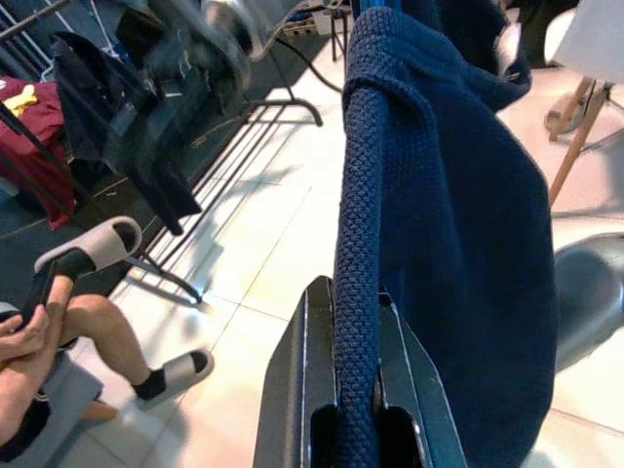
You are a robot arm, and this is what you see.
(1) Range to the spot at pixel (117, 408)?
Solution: 1045mm
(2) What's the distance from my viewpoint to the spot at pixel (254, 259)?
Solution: 1234mm
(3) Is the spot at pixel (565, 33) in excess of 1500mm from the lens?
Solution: Nope
